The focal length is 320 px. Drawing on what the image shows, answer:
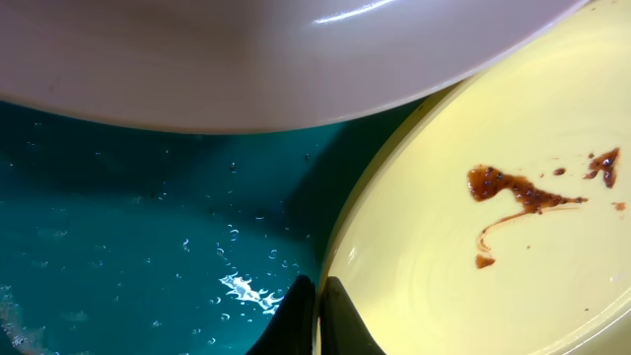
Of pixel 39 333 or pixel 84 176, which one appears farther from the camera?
pixel 39 333

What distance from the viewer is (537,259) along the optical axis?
0.14 m

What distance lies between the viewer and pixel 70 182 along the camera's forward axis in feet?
0.26

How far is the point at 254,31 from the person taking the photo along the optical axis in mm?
67

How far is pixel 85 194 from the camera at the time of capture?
8.3cm

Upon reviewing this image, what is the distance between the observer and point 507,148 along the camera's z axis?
0.10 meters

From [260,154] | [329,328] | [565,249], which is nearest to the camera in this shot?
[329,328]

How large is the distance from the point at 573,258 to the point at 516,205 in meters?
0.05

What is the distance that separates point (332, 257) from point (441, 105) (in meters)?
0.06

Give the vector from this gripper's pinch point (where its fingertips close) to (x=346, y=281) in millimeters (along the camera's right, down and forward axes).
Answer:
(11, 1, 11)

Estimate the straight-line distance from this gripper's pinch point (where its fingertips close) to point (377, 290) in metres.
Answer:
0.03

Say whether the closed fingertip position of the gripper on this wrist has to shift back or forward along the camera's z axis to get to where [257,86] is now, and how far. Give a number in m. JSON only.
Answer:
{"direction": "back", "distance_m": 0.028}

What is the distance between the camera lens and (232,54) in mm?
67

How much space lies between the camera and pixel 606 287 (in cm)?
15.8

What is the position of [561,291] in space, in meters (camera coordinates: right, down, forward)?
(0.116, 0.053, 0.150)

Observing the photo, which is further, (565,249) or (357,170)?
(565,249)

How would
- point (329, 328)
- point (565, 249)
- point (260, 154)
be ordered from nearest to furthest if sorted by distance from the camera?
point (329, 328), point (260, 154), point (565, 249)

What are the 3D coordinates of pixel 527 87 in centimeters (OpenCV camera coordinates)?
(6.4, -2.8, 9.7)

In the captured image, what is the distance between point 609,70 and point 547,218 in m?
0.06

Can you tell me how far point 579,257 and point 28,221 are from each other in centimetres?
20.5

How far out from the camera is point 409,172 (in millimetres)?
98

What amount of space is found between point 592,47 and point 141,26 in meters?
0.12

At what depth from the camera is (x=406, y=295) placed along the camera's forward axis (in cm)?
12.0

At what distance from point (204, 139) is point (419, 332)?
0.11m

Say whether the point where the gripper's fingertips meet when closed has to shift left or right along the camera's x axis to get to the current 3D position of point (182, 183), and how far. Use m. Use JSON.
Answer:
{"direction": "left", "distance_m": 0.036}

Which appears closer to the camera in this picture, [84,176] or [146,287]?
[84,176]

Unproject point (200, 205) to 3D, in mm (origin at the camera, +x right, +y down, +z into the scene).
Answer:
(-33, 8, 92)
